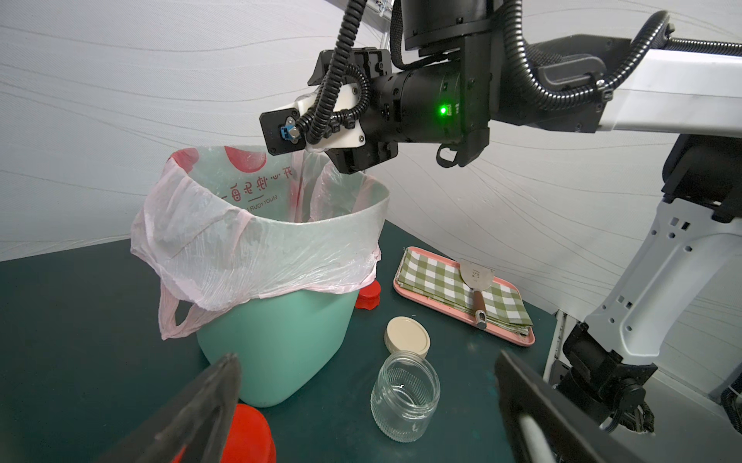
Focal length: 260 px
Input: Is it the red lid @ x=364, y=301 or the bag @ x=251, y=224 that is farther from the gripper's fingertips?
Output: red lid
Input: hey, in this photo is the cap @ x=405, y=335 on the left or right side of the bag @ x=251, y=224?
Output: right
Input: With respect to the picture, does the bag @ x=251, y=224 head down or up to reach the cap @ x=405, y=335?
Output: down
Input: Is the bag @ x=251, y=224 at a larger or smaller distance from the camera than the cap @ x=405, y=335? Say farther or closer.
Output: closer
